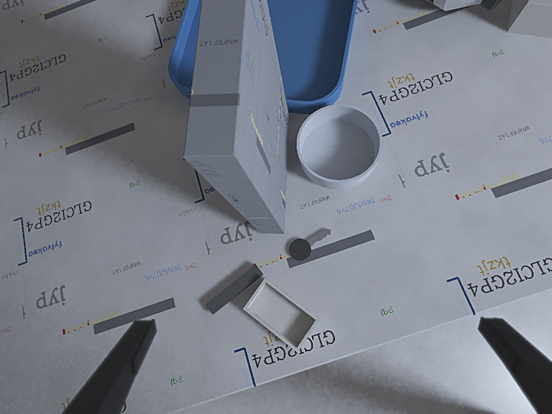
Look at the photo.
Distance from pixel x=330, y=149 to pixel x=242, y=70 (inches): 8.8 inches
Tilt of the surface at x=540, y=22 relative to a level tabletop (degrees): 90 degrees
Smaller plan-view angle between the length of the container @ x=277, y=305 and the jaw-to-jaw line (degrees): 37 degrees
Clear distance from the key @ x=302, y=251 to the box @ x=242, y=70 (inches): 0.5 inches
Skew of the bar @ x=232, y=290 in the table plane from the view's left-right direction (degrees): 38 degrees
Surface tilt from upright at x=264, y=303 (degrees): 90 degrees
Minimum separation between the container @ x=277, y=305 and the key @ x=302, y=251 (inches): 1.3 inches
